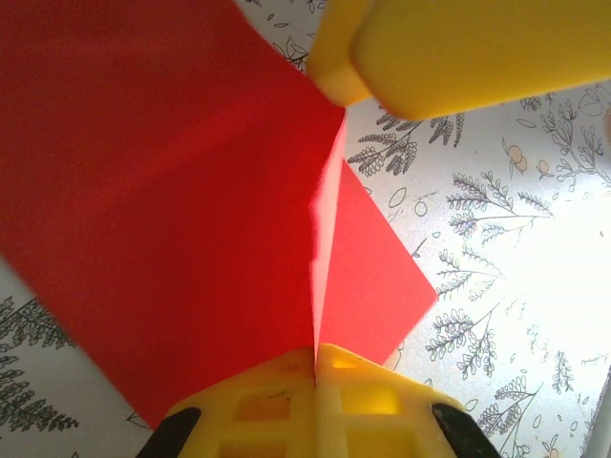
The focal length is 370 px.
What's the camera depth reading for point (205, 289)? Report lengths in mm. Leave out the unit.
104
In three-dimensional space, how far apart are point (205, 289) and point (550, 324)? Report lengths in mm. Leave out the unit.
152
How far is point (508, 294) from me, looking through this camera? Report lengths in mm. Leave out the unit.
157
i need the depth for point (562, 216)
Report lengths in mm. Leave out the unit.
184
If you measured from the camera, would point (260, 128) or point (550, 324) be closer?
point (260, 128)
